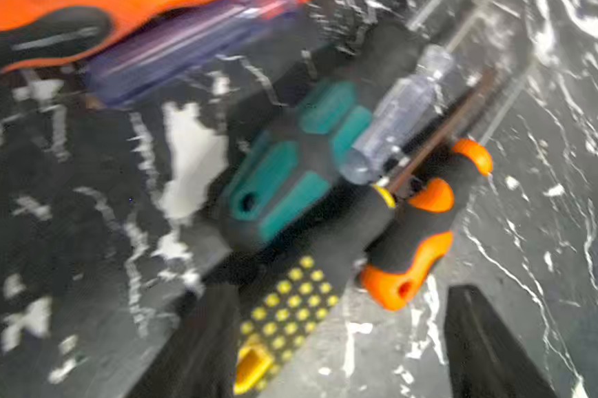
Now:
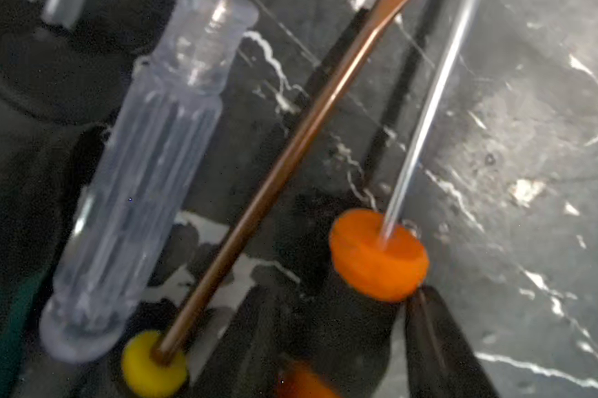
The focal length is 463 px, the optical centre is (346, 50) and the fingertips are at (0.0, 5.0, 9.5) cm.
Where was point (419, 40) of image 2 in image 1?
[488, 103]
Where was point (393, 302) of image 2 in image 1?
[480, 169]
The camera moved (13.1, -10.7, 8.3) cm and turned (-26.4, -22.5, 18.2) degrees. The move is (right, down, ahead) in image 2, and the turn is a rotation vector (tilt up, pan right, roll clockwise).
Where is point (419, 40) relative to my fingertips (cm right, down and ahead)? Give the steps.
Same point in image 1: (488, 103)
Lens distortion: small
Corrected for the turn = (488, 103) rotated by (26.4, 22.5, -18.2) degrees = (728, -235)
Parallax in x = 728 - 419 = 309 px
Pixels from centre = 728 - 346 = 382 px
Depth = (focal length * move right - pixels from centre * move ahead) / parallax = (463 * 13.1 - 382 * 8.3) / 309 = (6065.3 - 3170.6) / 309 = 2894.7 / 309 = 9.4 cm
Right of the camera = (x - centre x) * depth / focal length = (419 - 346) * 9.4 / 463 = 1.5 cm
Down from the camera = (y - centre y) * depth / focal length = (40 - 50) * 9.4 / 463 = -0.2 cm
From the fingertips = (right, down, depth) - fingertips = (1.5, -0.2, 9.4) - (0.0, 5.0, 9.5) = (1.5, -5.2, -0.1) cm
Would closing now pinch that exact spot? no
